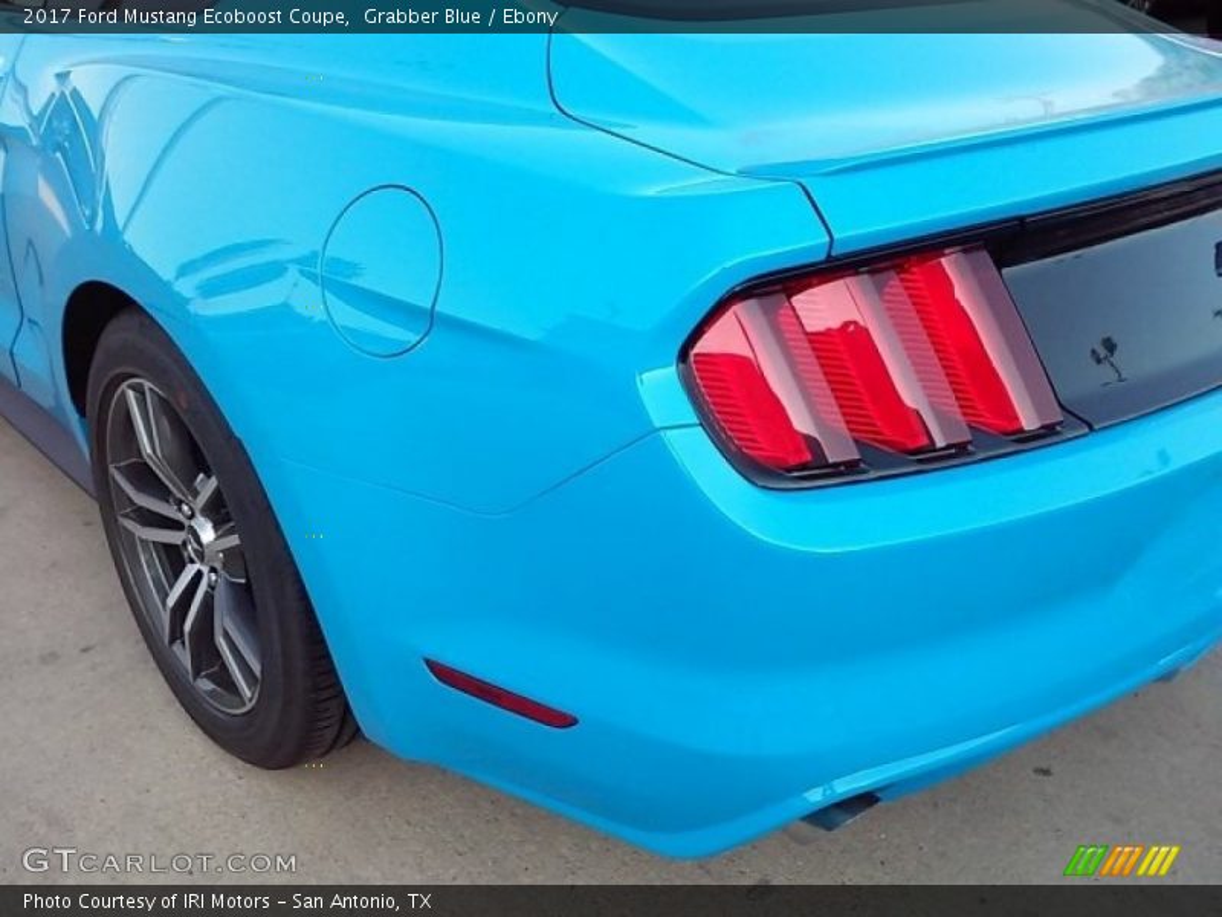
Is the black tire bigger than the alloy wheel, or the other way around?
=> The black tire.
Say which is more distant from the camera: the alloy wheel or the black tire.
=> The alloy wheel.
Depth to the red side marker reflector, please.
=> Roughly 205cm.
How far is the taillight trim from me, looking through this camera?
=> Roughly 188cm.
